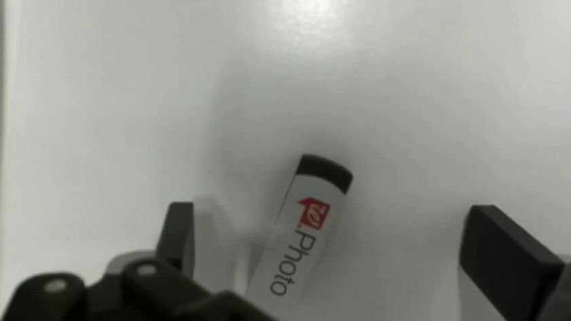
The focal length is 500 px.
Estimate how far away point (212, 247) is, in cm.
18.7
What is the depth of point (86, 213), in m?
0.196
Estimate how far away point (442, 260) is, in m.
0.172
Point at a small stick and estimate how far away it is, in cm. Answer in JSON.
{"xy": [298, 232], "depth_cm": 16.9}
